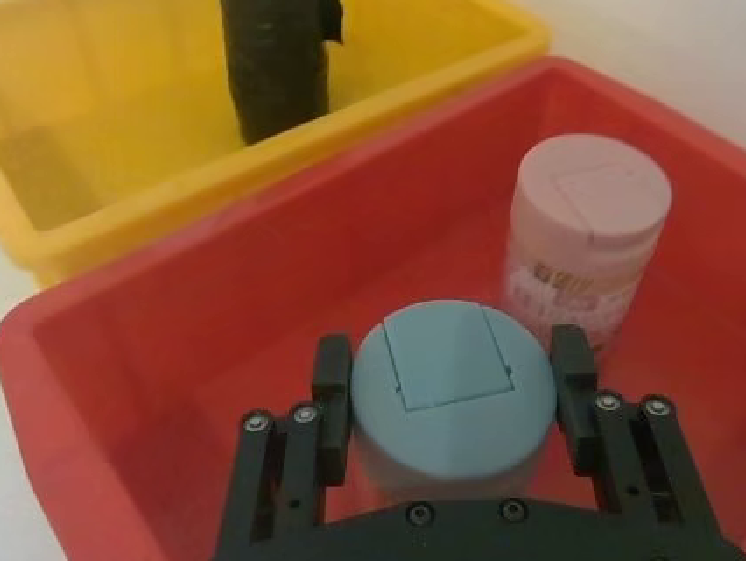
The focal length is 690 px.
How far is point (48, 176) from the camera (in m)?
0.334
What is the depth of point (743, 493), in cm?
23.2
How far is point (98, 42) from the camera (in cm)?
35.5
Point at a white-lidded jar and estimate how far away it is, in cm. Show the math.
Location: (591, 205)
Edges: (512, 229), (650, 256)
Span in pixels = sqrt((650 - 512)^2 + (256 - 229)^2) = 141 px
True span: about 4.4 cm
Depth = focal length * true span / span in pixels = 690 * 4.4 / 141 = 21.5 cm
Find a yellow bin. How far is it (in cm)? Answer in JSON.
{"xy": [69, 100], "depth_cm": 35.9}
